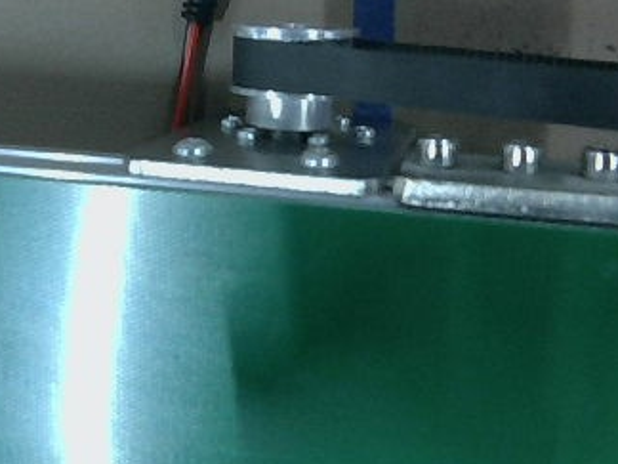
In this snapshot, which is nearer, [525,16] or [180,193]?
[180,193]

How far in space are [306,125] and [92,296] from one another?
0.185ft

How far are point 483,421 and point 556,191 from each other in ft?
0.147

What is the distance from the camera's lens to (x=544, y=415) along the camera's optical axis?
161mm

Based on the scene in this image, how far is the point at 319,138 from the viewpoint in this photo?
184mm

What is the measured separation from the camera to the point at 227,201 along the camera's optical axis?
16.1cm

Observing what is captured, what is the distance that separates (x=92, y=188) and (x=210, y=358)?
1.55 inches

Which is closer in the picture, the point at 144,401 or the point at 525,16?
the point at 144,401

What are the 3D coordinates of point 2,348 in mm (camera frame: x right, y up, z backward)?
(-62, -23, -178)

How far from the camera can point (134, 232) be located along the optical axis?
0.545 feet

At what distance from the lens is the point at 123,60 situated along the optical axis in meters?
0.230

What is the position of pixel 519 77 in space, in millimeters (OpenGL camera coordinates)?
(38, 28, -158)

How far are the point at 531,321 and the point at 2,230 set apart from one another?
0.101 meters

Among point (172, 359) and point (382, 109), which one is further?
point (382, 109)

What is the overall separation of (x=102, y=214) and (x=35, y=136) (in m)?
0.085

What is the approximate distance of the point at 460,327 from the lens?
0.159m

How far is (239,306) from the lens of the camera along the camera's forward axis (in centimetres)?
16.6

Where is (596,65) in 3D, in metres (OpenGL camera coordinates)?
(0.050, 0.029, -0.154)

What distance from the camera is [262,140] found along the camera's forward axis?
18.5 centimetres

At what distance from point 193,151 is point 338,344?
0.046 metres

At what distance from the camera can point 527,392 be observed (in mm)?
160
